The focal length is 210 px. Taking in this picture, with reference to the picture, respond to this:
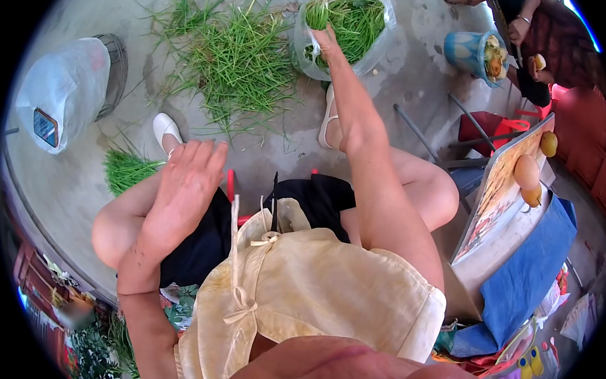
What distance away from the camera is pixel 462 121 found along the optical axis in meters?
0.723

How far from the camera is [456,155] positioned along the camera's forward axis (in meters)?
0.940

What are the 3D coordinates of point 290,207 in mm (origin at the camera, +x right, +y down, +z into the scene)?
(-29, 42, 472)

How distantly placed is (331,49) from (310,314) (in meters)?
0.483

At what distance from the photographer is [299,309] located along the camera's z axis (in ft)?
0.576

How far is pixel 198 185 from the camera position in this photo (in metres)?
0.222

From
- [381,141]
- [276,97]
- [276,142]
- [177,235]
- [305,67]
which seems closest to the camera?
[177,235]

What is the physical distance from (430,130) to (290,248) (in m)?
0.867

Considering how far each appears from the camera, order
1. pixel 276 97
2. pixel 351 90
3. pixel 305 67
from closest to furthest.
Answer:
pixel 351 90, pixel 305 67, pixel 276 97

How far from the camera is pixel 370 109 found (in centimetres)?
34.5

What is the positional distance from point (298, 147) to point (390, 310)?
0.644 m

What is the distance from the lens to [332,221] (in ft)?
1.465

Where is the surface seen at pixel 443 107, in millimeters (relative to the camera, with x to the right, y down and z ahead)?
(640, -371, 722)

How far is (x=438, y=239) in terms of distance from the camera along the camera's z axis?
1.860ft

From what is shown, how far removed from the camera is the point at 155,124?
0.519 m

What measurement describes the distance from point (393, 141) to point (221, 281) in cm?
83.2

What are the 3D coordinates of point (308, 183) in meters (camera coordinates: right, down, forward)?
(0.014, -0.016, 0.583)

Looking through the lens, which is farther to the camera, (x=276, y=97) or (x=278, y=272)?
(x=276, y=97)

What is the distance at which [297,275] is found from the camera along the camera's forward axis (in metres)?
0.224

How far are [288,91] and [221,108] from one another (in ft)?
0.731

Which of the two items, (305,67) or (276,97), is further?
(276,97)

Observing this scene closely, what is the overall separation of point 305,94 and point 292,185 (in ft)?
0.988

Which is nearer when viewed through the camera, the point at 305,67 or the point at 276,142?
the point at 305,67
